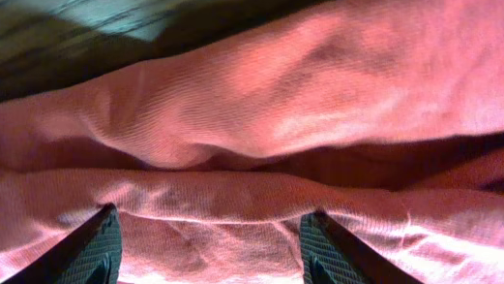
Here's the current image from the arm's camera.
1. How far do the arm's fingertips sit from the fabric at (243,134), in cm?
roughly 3.3 cm
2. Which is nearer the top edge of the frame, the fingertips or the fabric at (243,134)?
the fabric at (243,134)
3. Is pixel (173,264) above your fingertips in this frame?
no
